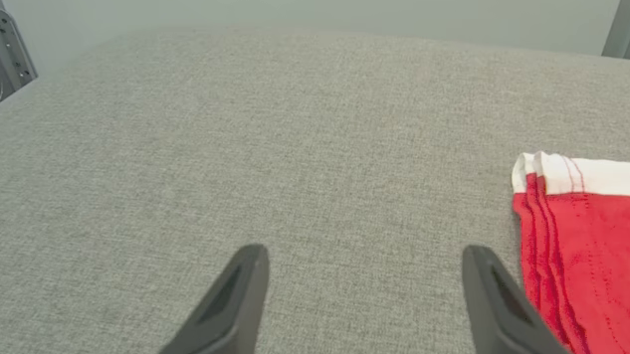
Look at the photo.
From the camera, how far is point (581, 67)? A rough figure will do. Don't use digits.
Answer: Thirty-four centimetres.
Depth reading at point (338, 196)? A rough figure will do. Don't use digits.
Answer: Twenty-three centimetres.
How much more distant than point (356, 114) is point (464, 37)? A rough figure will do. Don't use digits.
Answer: Forty centimetres.
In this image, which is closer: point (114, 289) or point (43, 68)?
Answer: Point (114, 289).
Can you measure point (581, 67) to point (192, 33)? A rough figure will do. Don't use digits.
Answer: Twenty-nine centimetres.
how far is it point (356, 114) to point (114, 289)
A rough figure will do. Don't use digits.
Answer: Sixteen centimetres.
